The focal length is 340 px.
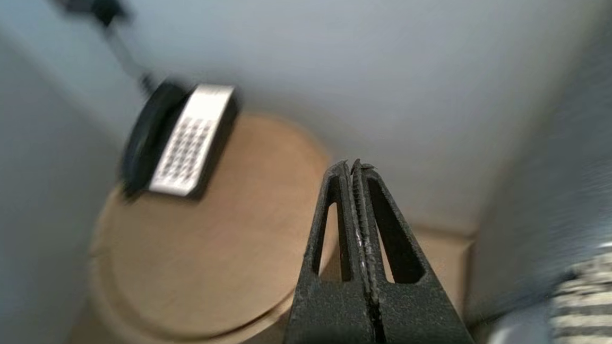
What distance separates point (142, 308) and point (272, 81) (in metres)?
0.454

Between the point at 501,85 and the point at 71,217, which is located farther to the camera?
the point at 71,217

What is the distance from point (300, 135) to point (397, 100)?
189 millimetres

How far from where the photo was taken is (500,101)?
1.812ft

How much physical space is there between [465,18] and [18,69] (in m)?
0.991

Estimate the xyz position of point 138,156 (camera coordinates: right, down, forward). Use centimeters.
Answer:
(-27.1, -2.5, 55.5)

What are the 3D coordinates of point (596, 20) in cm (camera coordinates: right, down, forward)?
(35.7, -18.6, 40.9)

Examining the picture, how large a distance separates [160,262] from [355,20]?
1.552 ft

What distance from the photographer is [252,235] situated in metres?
0.520

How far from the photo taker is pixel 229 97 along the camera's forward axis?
0.622m

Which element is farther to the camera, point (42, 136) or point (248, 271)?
point (42, 136)

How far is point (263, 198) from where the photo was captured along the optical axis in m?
0.552

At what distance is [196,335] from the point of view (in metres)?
0.456

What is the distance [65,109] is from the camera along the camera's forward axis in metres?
0.950

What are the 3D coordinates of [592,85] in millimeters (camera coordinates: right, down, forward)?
(304, -92, 352)

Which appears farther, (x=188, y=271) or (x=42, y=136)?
(x=42, y=136)

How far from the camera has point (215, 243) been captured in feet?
1.720

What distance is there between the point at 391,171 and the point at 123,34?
647 millimetres

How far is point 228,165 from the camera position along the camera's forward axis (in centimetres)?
60.0

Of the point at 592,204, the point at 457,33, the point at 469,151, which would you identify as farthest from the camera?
the point at 469,151

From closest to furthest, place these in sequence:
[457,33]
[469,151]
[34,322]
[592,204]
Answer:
[592,204]
[457,33]
[469,151]
[34,322]

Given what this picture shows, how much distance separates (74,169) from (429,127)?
3.222 feet

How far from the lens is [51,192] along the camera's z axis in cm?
94.7
